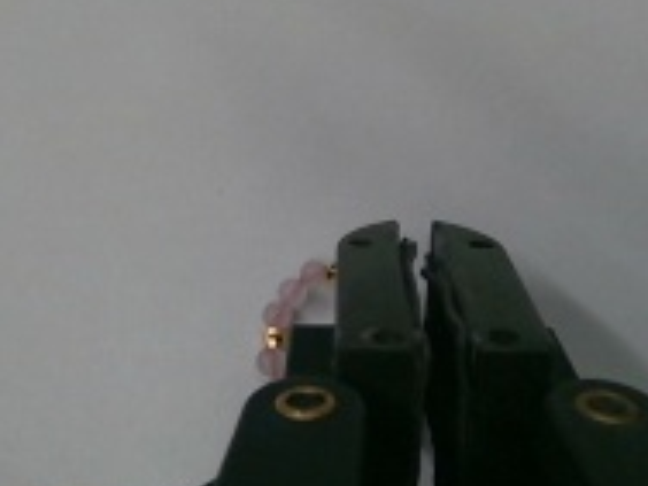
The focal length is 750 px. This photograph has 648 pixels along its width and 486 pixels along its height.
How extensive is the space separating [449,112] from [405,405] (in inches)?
2.79

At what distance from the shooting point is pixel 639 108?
12.7 centimetres

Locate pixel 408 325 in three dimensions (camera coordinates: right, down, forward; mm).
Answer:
(9, 9, 79)

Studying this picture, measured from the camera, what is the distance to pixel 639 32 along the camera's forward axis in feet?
0.433

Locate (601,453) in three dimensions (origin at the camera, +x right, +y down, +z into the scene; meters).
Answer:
(0.023, 0.018, 0.063)

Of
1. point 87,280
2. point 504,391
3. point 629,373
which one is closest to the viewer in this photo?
point 504,391

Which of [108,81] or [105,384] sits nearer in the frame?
[105,384]

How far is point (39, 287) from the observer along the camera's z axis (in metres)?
0.132

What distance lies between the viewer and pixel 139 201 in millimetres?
136

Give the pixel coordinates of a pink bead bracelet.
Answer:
[284, 315]

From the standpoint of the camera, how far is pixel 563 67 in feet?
0.432

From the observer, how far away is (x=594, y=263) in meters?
0.118

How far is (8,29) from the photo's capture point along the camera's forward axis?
155 millimetres

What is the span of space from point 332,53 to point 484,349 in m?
0.084

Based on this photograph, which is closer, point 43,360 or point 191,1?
point 43,360

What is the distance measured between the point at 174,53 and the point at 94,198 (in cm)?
3.3

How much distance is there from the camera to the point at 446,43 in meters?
0.138

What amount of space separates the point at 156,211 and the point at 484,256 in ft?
0.218
